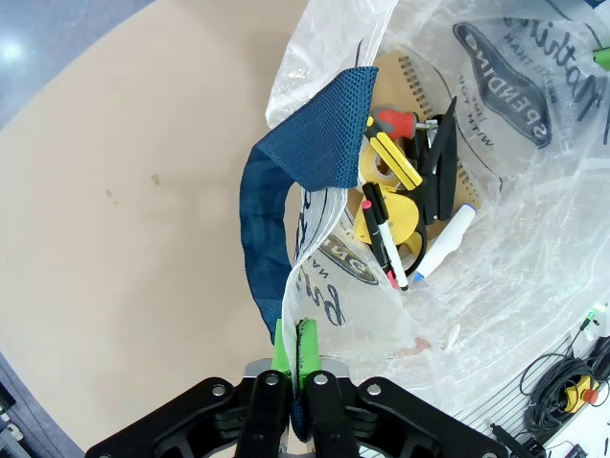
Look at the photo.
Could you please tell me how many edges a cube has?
Twelve edges
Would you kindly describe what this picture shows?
A robot gripper with green fingertips holds the edge of a clear plastic bag with a blue strap, and inside it are pens, a notebook and various tools beside a beige surface.
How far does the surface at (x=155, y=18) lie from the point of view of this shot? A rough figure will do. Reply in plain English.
32 cm.
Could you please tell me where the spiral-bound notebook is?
Inside the clear bag
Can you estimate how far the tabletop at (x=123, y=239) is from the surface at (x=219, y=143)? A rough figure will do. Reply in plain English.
Just about 15 cm.
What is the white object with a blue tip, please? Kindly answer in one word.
Marker
